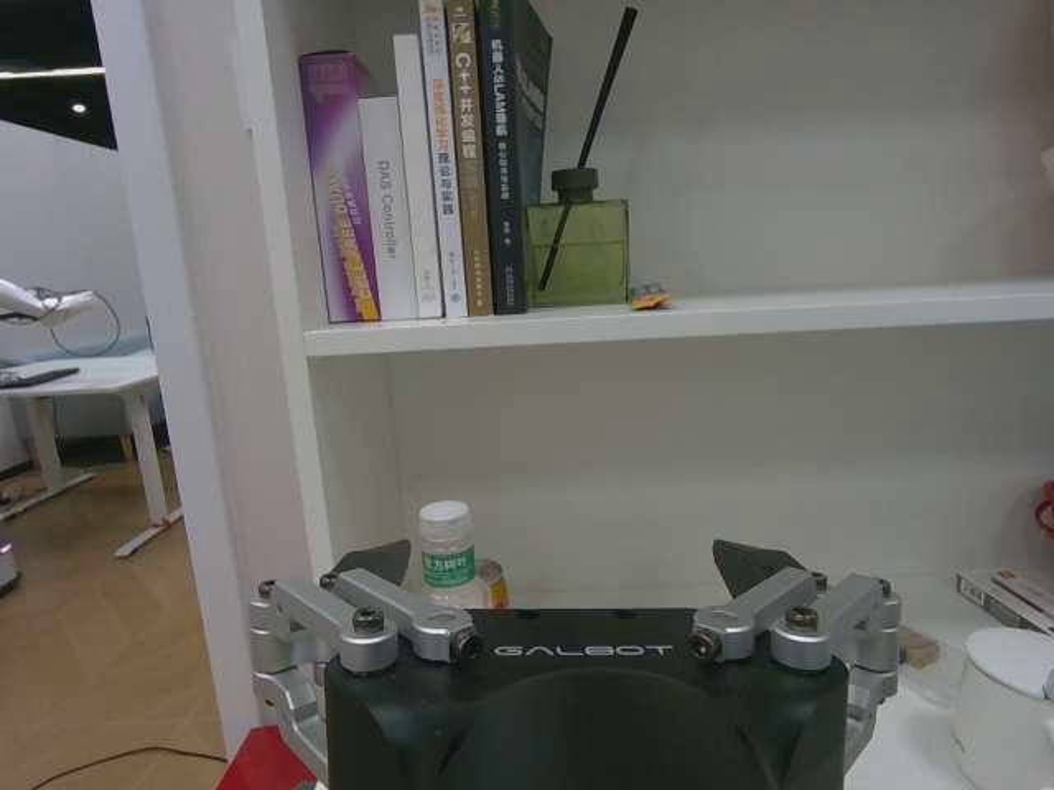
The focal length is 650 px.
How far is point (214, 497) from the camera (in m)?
0.76
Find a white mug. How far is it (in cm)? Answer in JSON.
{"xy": [1005, 715], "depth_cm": 43.8}
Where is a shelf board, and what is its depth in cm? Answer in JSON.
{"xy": [1018, 300], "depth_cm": 45.9}
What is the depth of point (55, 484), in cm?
356.5
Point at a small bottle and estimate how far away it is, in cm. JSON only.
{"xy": [448, 550], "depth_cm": 49.3}
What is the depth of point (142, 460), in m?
2.88
